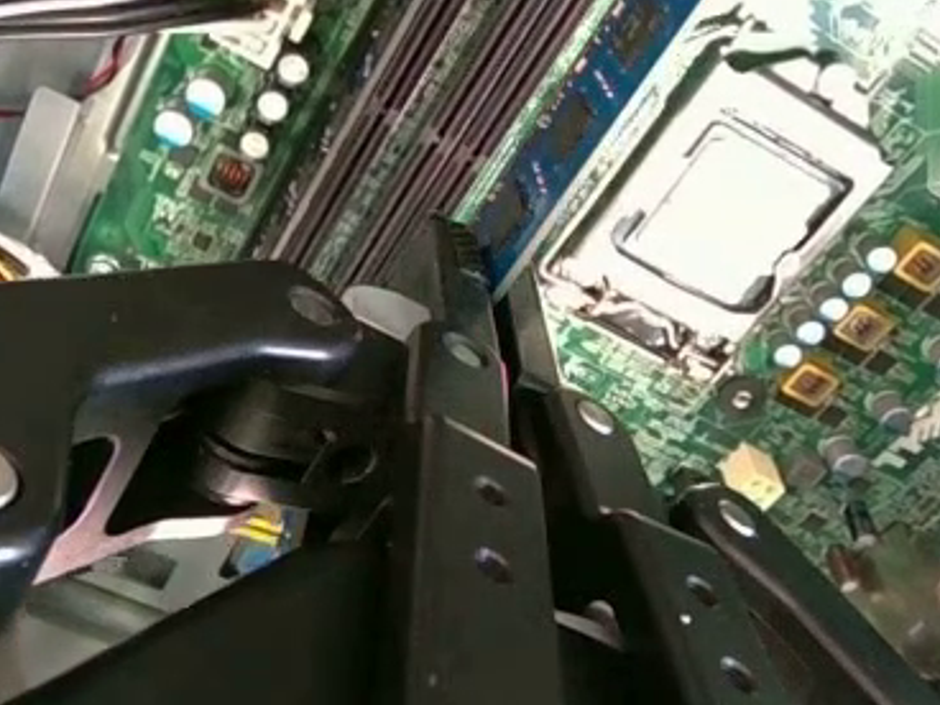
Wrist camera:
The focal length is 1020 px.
[request] Range to the processor socket @ x=739, y=210?
[reply] around 21.2 centimetres
[request] the processor socket @ x=739, y=210, width
[reply] around 6.4 centimetres
